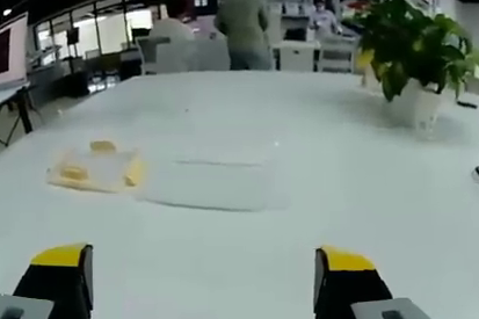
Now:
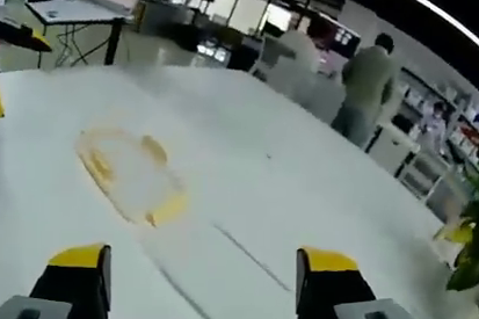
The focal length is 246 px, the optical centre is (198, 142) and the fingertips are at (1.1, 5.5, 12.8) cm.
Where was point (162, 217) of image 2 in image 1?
[135, 176]
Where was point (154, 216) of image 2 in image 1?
[131, 177]
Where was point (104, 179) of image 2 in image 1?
[81, 180]
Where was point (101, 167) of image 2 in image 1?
[75, 174]
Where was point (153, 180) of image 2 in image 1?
[114, 163]
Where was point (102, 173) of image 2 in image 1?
[77, 178]
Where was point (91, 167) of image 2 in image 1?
[66, 182]
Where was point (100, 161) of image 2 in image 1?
[72, 170]
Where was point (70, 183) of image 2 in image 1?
[60, 199]
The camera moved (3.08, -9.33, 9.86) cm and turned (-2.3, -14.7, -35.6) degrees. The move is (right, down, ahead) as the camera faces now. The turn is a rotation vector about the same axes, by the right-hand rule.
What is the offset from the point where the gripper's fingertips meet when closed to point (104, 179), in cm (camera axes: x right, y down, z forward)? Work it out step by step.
In image 1: (81, 180)
Lens distortion: too large to triangulate
Depth: about 29.3 cm
Right of the camera: about -11.8 cm
Down from the camera: about 4.6 cm
From the fingertips = (right, down, depth) - fingertips = (-11.8, 4.6, 29.3) - (1.1, 5.5, 12.8) = (-12.9, -0.9, 16.5) cm
If I closed now, would that point be between the fingertips? no
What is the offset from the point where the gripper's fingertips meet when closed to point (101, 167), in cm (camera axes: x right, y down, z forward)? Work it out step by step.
In image 1: (75, 174)
Lens distortion: too large to triangulate
Depth: about 29.7 cm
Right of the camera: about -12.4 cm
Down from the camera: about 3.2 cm
From the fingertips = (right, down, depth) - fingertips = (-12.4, 3.2, 29.7) - (1.1, 5.5, 12.8) = (-13.5, -2.3, 16.9) cm
If I closed now, would that point be between the fingertips? no
